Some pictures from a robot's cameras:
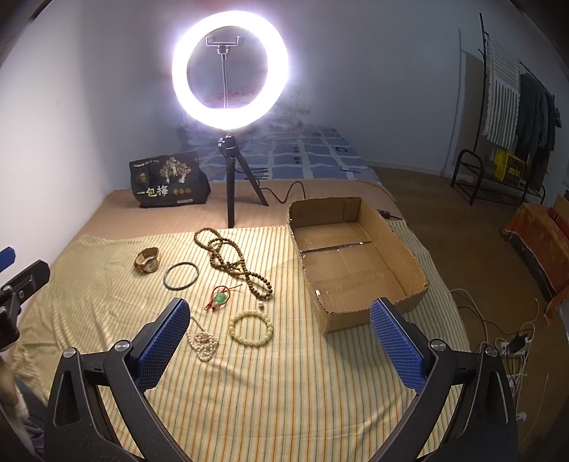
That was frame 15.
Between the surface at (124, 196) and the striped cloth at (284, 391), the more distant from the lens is the surface at (124, 196).
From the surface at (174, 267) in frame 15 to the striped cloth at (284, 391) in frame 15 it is 0.299 m.
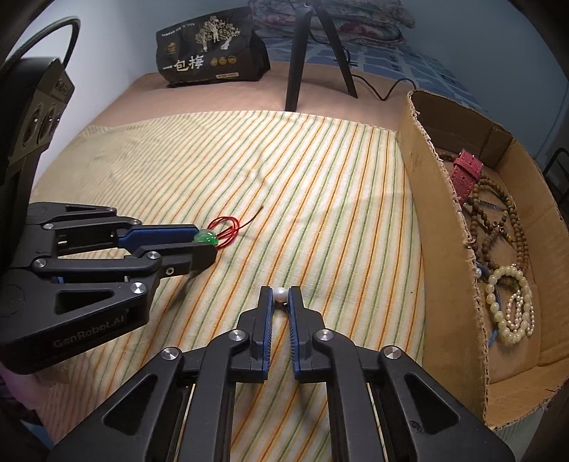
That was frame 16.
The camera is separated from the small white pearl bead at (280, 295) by 0.121 m.
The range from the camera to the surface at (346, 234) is 0.143 m.
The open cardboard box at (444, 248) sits 0.090 m from the camera.
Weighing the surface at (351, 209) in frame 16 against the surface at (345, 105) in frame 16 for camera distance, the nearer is the surface at (351, 209) in frame 16.
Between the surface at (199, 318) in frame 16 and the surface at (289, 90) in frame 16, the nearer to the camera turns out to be the surface at (199, 318) in frame 16.
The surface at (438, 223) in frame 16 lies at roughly 0.099 m from the camera.
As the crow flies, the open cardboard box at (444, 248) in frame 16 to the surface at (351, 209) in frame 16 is 0.076 m.
